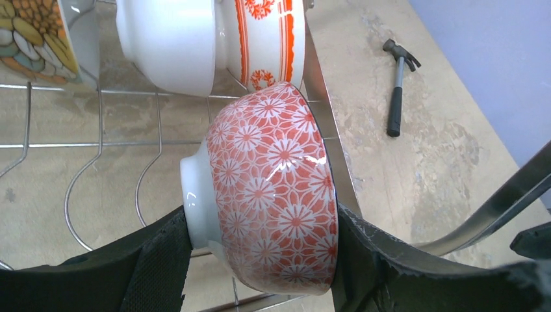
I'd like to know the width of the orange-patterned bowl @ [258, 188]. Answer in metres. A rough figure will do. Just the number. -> 0.06
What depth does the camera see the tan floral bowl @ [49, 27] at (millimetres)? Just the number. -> 127
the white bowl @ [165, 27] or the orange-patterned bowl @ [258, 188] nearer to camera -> orange-patterned bowl
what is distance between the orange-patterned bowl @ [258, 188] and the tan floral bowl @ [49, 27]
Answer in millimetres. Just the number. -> 123
